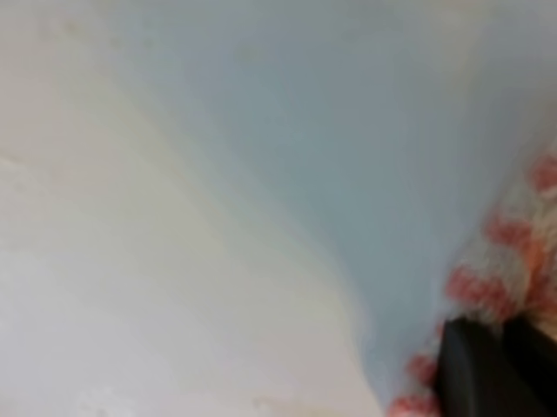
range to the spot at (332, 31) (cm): 9.6
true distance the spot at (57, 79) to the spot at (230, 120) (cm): 3.4
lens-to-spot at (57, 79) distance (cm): 10.2
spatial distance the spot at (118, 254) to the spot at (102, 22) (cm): 4.6
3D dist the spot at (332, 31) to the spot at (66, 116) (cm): 5.3
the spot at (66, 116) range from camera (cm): 10.4
